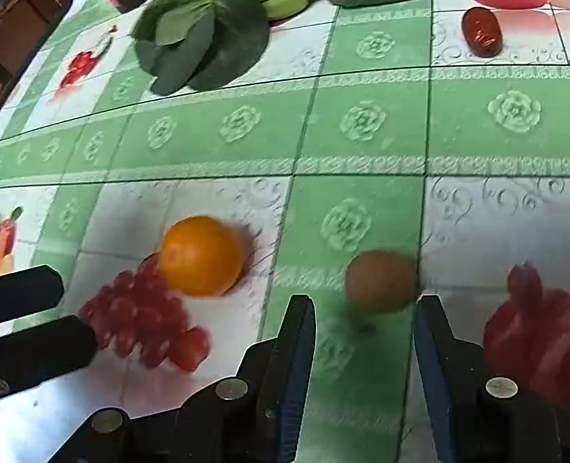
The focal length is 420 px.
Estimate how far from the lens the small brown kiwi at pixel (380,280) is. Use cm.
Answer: 13.2 cm from the camera.
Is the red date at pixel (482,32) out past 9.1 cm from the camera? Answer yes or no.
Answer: yes
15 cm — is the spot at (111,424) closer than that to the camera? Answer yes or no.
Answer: yes
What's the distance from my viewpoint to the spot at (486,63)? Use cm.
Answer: Roughly 16.9 cm.
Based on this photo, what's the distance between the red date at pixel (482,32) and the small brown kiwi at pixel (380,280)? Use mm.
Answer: roughly 126 mm
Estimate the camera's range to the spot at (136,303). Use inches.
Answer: Roughly 7.8 in from the viewpoint.
